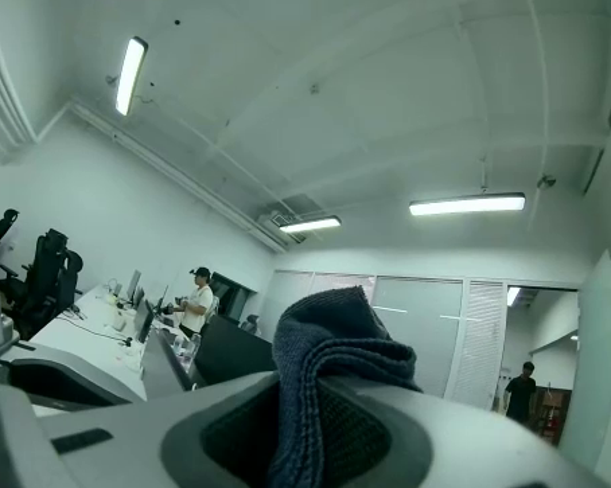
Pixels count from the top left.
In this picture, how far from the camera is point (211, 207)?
Estimated at 12.0 feet.

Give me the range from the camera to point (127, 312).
Point (127, 312) sits about 5.4 feet away.

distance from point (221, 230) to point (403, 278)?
That's roughly 10.8 feet.

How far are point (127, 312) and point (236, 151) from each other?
Best guess: 9.2 feet.

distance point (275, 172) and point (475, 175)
It's about 9.9 feet.

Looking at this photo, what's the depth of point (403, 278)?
It's 8.5 feet away.

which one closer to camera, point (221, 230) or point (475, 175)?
I'd say point (475, 175).

